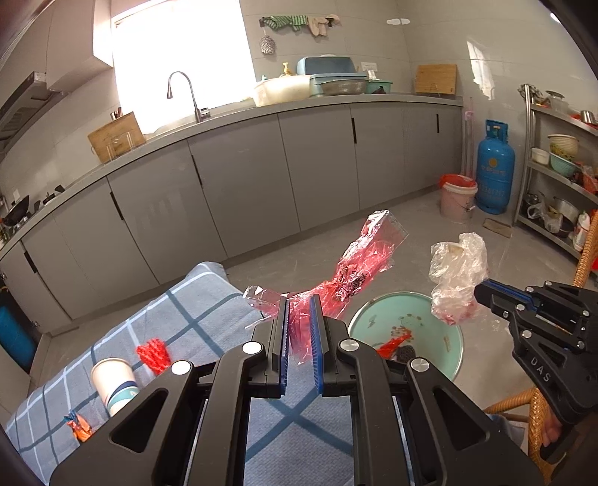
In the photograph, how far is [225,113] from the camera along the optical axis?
1289 mm

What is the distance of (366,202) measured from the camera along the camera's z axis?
1387 millimetres

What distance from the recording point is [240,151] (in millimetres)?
970

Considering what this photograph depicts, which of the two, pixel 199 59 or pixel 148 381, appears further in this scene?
pixel 199 59

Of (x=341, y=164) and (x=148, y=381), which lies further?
(x=341, y=164)

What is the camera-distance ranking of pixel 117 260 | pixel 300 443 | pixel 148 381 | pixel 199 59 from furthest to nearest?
pixel 199 59 → pixel 117 260 → pixel 148 381 → pixel 300 443

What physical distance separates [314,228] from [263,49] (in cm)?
129.9

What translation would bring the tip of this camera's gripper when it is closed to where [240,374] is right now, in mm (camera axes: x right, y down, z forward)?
(-17, 5, -68)

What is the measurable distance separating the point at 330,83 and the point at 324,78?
3.97 inches

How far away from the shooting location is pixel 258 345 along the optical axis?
0.253 ft

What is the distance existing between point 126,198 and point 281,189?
2.539ft

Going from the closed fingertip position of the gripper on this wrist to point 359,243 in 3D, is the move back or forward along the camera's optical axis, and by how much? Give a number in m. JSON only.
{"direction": "forward", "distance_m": 0.031}

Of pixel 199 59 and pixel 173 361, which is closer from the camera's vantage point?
pixel 173 361

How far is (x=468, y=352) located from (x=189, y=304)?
2.931 feet

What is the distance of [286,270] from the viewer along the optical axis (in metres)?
1.171

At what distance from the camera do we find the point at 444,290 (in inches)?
6.61

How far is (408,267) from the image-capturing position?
3.365 feet

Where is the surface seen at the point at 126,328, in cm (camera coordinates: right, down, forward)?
(-30.9, 15.1, 31.7)

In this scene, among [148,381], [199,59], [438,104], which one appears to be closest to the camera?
[148,381]

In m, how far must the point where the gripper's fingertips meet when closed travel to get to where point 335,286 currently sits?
0.034

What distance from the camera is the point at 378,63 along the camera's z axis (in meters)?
1.460

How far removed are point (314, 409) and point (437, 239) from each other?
1.246 metres

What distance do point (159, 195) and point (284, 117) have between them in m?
0.685

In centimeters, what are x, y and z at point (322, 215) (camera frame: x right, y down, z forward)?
(15.2, -17.3, 131.2)

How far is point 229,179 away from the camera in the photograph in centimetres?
101.4

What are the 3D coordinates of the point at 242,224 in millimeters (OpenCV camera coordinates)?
(-275, -106, 1148)

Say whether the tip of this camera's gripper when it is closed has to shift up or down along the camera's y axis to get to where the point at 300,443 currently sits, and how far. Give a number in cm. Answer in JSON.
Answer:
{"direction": "down", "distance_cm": 16.0}
